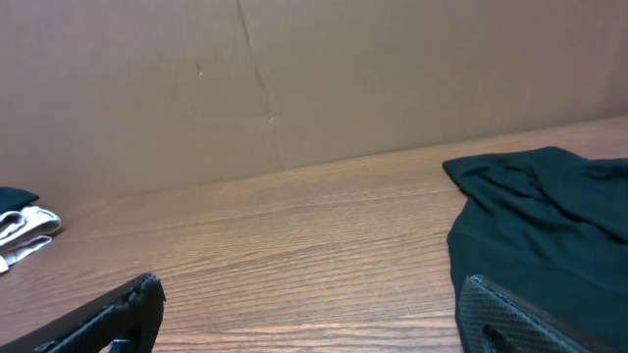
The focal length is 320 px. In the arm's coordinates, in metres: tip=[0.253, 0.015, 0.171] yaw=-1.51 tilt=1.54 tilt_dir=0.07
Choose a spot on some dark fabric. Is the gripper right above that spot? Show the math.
Dark fabric: pixel (537, 236)
Spot straight below the gripper: below the image
Offset right in the image: about 0.207 m
Offset up in the image: about 0.204 m
Image right, in the arm's axes = (cos(yaw), sin(yaw)) = (cos(-1.51), sin(-1.51)) = (0.061, -0.998)
Image up, in the arm's axes = (-sin(yaw), cos(yaw)) = (0.998, 0.061)
Move = offset right * image right + offset up * image up = 0.207 * (0.061, -0.998) + 0.204 * (0.998, 0.061) = (0.216, -0.194) m
Target = tip + move = (0.253, 0.015) + (0.216, -0.194) = (0.469, -0.179) m
Distance to move = sqrt(0.216^2 + (-0.194)^2) = 0.290 m
Lined up (within 0.02 m)? 0.290 >= 0.02, so no
